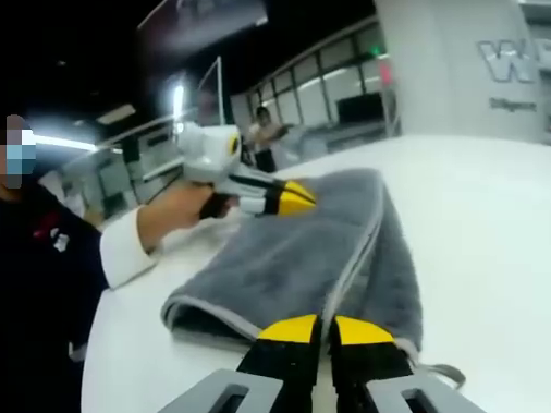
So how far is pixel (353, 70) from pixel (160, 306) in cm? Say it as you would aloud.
four hundred fourteen centimetres

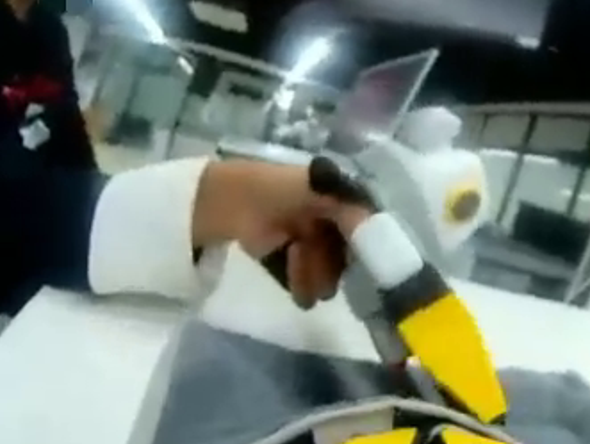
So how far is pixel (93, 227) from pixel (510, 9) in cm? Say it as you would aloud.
sixty-three centimetres

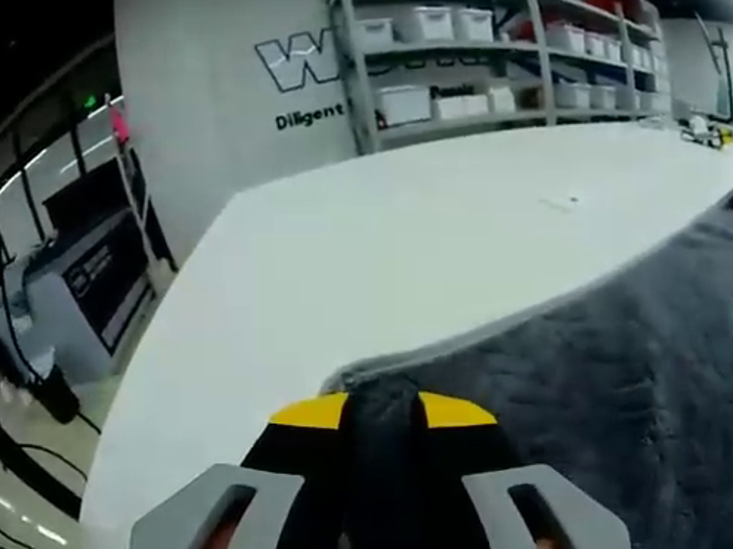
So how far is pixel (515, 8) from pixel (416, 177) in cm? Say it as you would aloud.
three hundred six centimetres

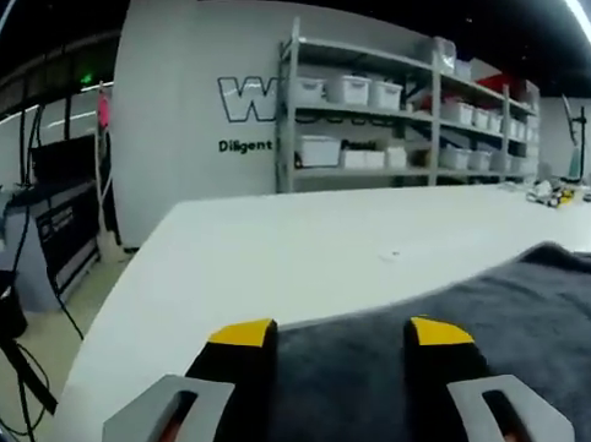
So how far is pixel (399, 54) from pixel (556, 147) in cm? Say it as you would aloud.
four hundred centimetres

